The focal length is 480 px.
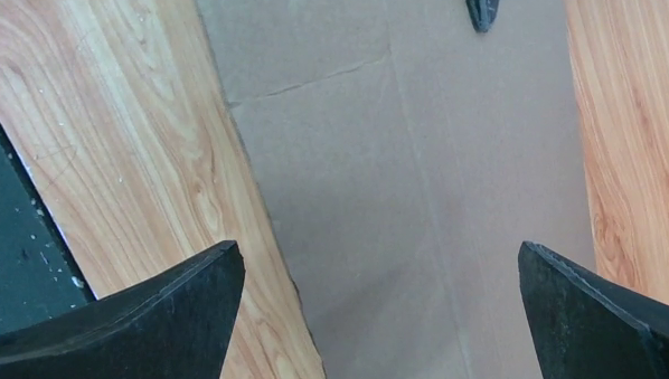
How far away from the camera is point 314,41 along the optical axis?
13.4cm

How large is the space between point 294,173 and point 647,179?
400mm

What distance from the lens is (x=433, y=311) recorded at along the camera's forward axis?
169 millimetres

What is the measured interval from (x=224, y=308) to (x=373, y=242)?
0.049 metres

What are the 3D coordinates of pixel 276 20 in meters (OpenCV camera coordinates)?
(-0.014, -0.044, 0.127)

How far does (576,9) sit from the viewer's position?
37.3 cm

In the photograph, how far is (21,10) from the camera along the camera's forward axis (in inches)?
10.46

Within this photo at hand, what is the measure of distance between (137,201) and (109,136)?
0.039m

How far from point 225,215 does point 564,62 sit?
213mm

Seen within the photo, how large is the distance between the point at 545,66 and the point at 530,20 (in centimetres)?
2.5

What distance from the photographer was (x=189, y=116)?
292mm

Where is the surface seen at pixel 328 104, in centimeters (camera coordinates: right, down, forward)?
(-0.1, -2.4, 13.8)

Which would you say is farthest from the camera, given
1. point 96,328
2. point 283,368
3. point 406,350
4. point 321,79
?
point 283,368

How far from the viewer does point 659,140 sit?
409 mm

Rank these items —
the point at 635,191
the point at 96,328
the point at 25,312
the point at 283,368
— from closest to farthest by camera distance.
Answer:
the point at 96,328, the point at 25,312, the point at 283,368, the point at 635,191

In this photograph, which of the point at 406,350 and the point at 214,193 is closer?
the point at 406,350

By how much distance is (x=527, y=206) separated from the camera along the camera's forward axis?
0.698 feet

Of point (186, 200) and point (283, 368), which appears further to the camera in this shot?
point (283, 368)

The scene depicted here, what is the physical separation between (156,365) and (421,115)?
0.359 ft

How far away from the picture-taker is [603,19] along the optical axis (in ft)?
1.255

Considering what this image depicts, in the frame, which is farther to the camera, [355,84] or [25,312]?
[25,312]

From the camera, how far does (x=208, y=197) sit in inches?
11.69

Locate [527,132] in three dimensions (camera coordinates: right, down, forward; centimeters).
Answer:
(8.9, -2.6, 21.4)
